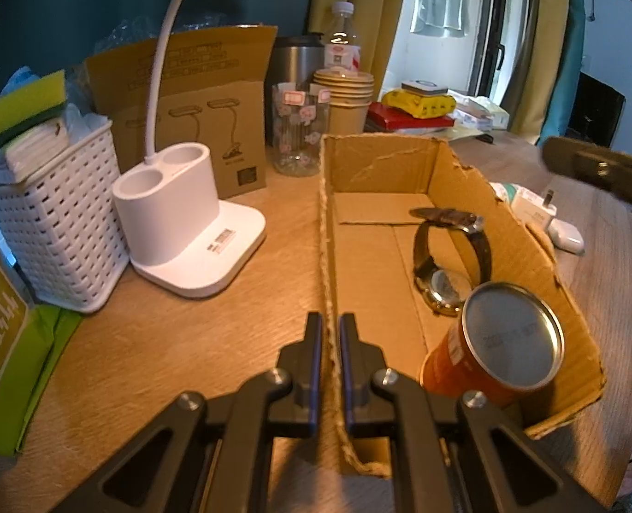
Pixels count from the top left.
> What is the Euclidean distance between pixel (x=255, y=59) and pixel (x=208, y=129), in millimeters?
76 millimeters
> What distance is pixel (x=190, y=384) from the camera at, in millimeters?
141 millimeters
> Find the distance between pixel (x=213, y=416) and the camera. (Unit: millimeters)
68 millimeters
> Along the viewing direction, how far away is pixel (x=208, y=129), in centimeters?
22.6 centimeters
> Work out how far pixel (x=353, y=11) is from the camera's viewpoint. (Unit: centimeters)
31.6 centimeters
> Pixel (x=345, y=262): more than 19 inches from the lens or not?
no
